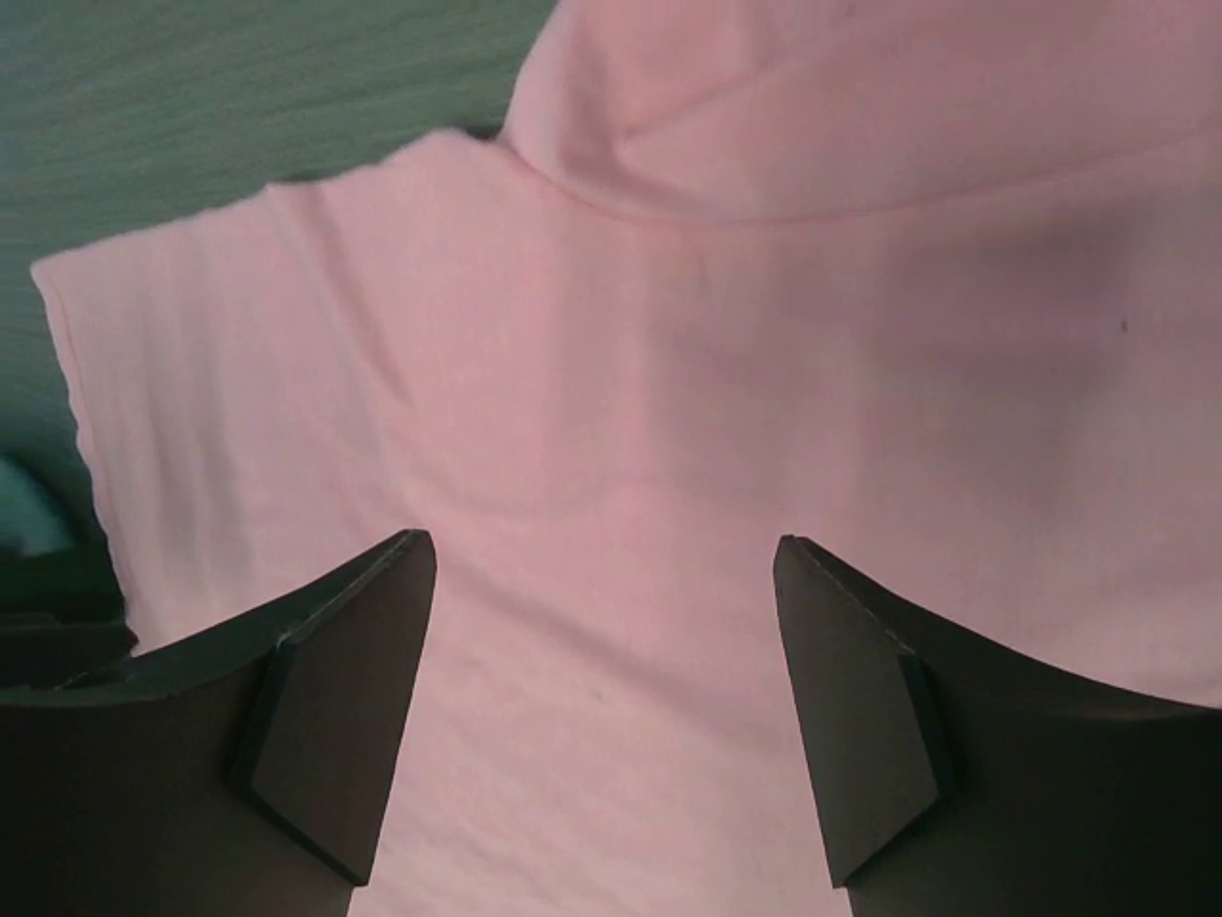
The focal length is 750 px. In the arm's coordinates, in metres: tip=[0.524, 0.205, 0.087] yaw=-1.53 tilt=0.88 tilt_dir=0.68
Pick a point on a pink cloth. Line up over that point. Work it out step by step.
Pink cloth: pixel (860, 281)
Spot straight below the gripper: (739, 487)
Gap right in the image ≈ 0.029 m
Gap up in the image ≈ 0.053 m
Image right, in the arm's axes = (cos(yaw), sin(yaw)) = (cos(-1.53), sin(-1.53)) = (0.041, -0.999)
Image up, in the arm's axes = (-sin(yaw), cos(yaw)) = (0.999, 0.041)
Move = gap right × image right + gap up × image up = 0.029 × (0.041, -0.999) + 0.053 × (0.999, 0.041) = (0.054, -0.027) m
Target = tip + move = (0.524, 0.205) + (0.054, -0.027) = (0.578, 0.178) m
Length of the move = √(0.054² + (-0.027)²) = 0.060 m
Lined up before moving (within 0.02 m)? 0.060 ≥ 0.02, so no
